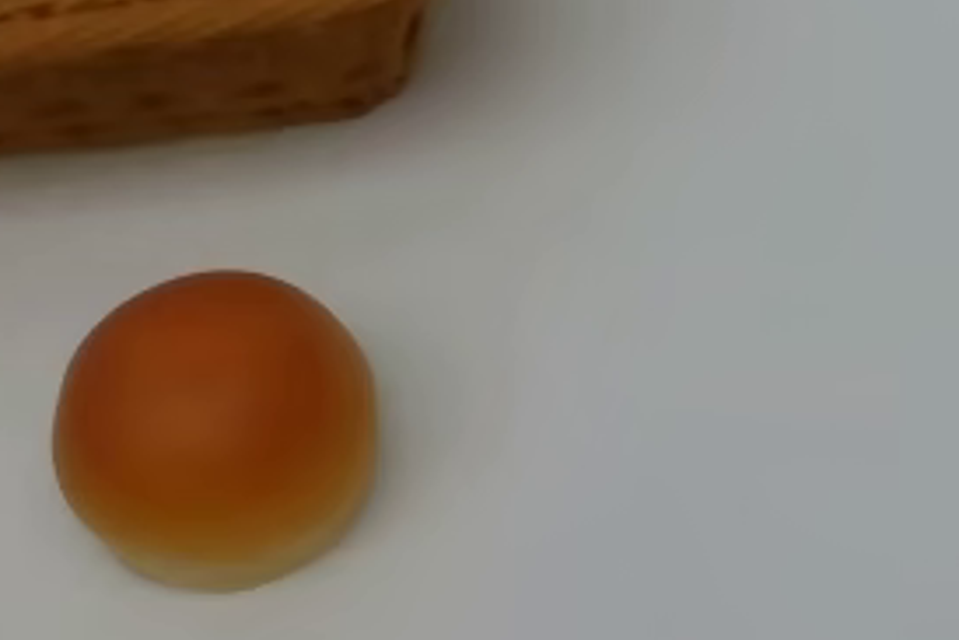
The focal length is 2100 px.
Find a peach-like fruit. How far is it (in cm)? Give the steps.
Pixel: (215, 424)
Opposite edges: (54, 430), (379, 430)
Size in pixels = 379 - 54 = 325 px
True size ~ 6.6 cm
Depth = focal length * true size / size in pixels = 2100 * 6.6 / 325 = 42.6 cm
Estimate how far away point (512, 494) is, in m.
0.458
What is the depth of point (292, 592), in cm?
44.6
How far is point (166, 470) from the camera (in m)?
0.422
